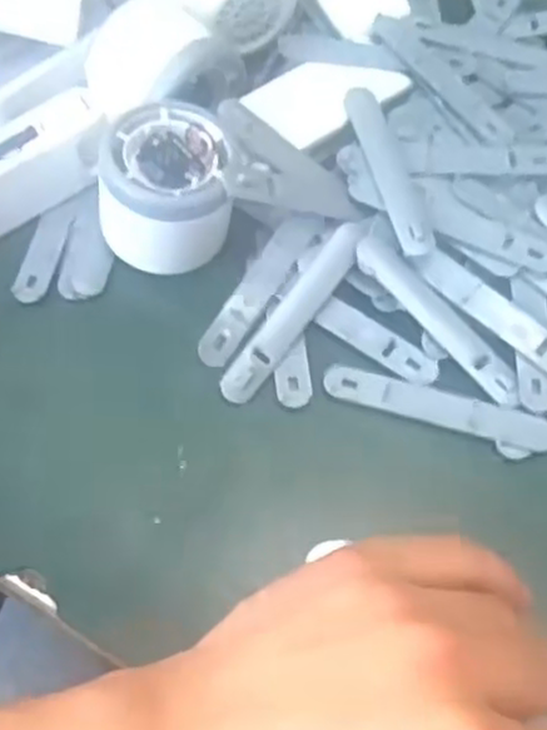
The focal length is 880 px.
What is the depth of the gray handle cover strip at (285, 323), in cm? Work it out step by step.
Opposite edges: (365, 221), (227, 401)
Real size ~ 9.8 cm
Size in the image = sqrt((365 - 227)**2 + (401 - 221)**2) = 227 px
Distance from the camera = focal length * real size / size in the image = 880 * 9.8 / 227 = 38.0 cm
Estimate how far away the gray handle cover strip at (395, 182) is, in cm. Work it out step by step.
Opposite edges: (355, 87), (425, 254)
Real size ~ 8.1 cm
Size in the image = sqrt((425 - 355)**2 + (254 - 87)**2) = 181 px
Distance from the camera = focal length * real size / size in the image = 880 * 8.1 / 181 = 39.4 cm
